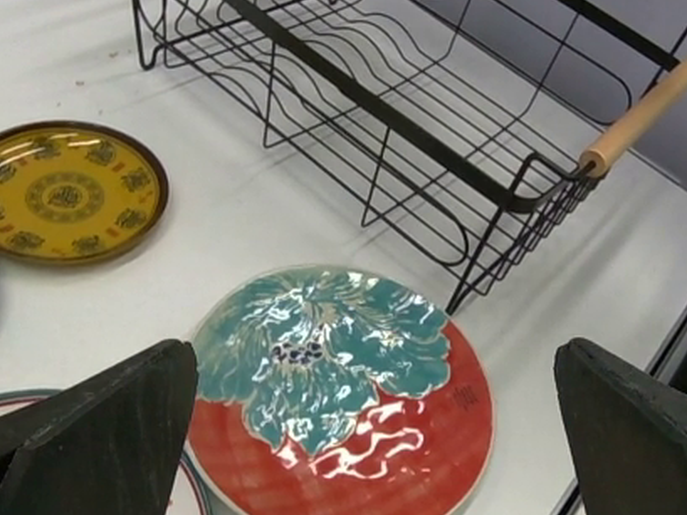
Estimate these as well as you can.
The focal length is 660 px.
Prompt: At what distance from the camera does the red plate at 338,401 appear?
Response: 45.4cm

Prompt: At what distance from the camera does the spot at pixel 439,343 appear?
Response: 49.2cm

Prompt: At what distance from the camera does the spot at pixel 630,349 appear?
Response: 55.8cm

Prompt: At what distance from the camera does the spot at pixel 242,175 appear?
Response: 59.1cm

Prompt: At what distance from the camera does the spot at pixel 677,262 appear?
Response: 64.9cm

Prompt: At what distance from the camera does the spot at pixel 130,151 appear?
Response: 56.5cm

